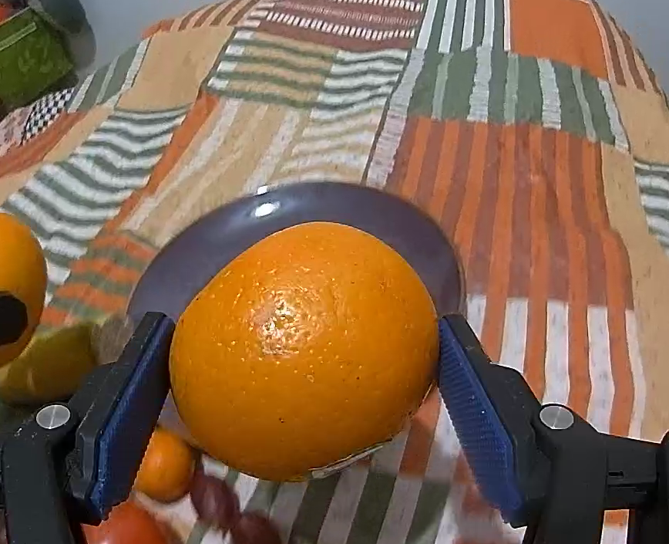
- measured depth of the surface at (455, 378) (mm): 100
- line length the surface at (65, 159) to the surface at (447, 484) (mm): 436
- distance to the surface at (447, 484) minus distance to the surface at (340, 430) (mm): 91
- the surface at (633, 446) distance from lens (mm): 75
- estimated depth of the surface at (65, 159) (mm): 411
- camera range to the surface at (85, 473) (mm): 66
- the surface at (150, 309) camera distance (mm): 273
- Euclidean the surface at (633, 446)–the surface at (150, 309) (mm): 260
